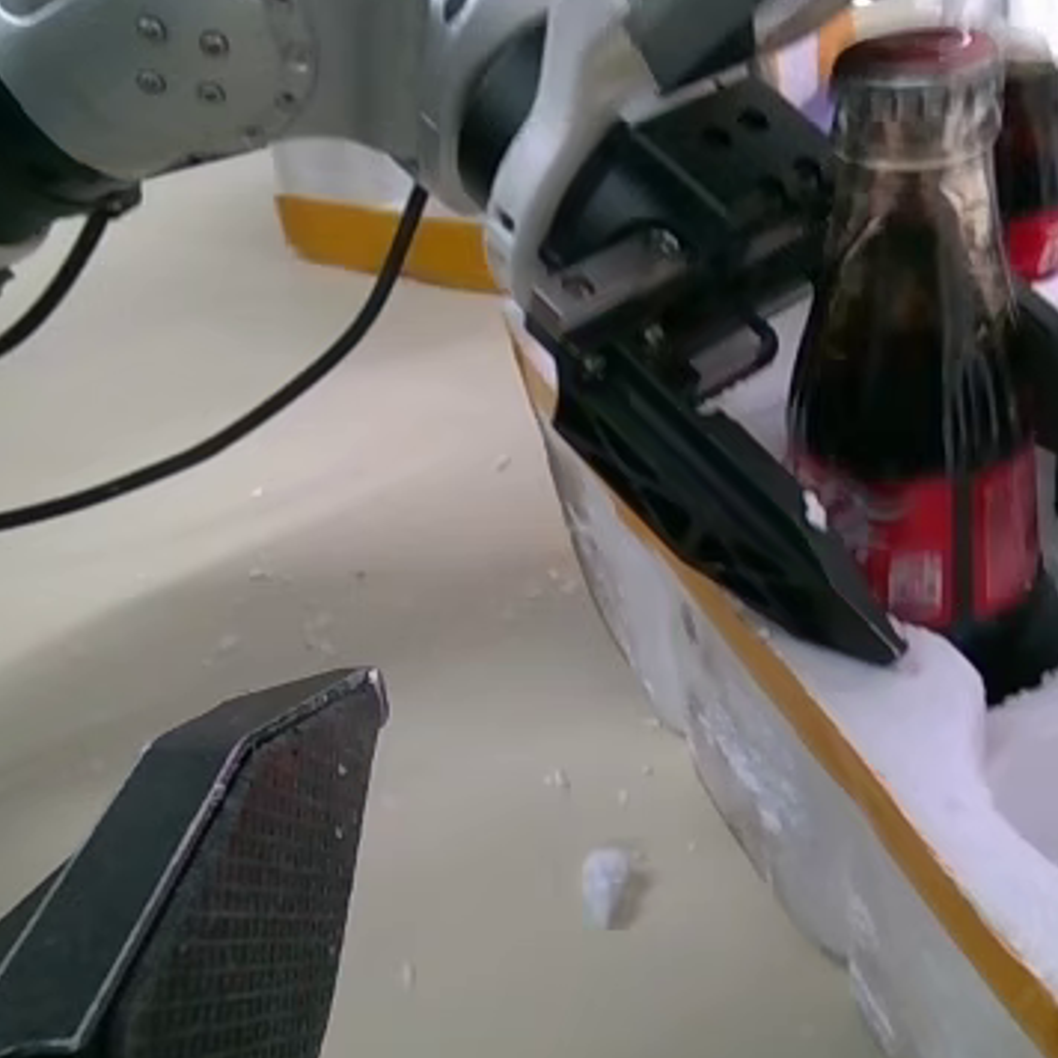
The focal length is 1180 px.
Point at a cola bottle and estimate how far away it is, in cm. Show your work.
Position in the image: (910, 444)
Edges: (794, 385), (1009, 358)
Size in pixels = sqrt((1009 - 794)**2 + (385 - 358)**2) = 217 px
True size ~ 3.9 cm
Distance = focal length * true size / size in pixels = 1180 * 3.9 / 217 = 21.2 cm
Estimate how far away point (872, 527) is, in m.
0.224
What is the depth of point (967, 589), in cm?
23.1
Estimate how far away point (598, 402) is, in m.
0.217
